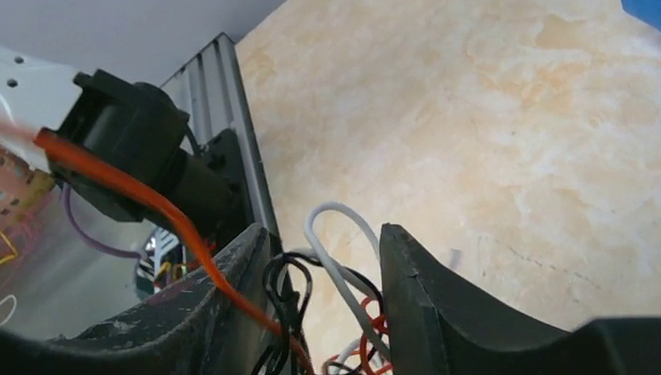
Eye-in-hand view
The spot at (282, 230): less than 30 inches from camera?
Yes
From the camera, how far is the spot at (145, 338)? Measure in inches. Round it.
I'd say 3 inches.
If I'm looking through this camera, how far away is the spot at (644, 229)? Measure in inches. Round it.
About 9 inches.
